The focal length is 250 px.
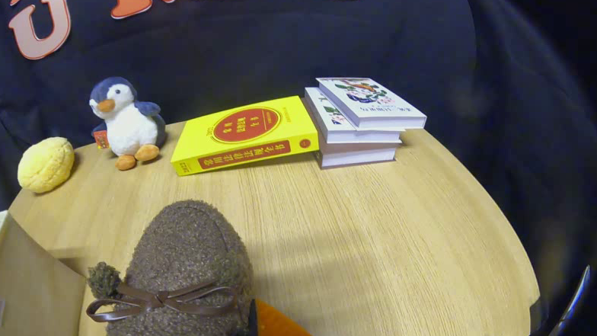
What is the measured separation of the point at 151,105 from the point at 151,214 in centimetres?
26.1

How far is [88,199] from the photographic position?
363 mm

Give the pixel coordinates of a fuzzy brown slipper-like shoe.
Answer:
(183, 275)

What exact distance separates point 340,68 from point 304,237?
56.7 cm

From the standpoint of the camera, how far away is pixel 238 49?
581mm

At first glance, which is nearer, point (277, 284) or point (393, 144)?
point (277, 284)

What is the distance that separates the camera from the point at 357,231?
1.068 ft

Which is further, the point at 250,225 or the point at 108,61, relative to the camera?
the point at 108,61

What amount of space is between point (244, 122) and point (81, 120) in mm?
627

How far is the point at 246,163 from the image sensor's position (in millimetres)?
449

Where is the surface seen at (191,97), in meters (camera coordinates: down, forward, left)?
(-0.243, 0.643, 0.291)

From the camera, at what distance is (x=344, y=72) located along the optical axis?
0.676m

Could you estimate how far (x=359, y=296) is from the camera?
24.5 centimetres

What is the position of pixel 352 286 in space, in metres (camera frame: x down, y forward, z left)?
(0.153, 0.256, -0.070)

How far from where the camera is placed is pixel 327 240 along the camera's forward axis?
0.312 meters

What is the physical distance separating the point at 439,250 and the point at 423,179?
0.544 ft

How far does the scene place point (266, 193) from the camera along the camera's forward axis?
0.383m

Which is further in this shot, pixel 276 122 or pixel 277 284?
pixel 276 122

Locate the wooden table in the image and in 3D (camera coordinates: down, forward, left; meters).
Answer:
(374, 260), at (0.127, 0.286, -0.101)

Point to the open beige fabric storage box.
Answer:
(27, 313)
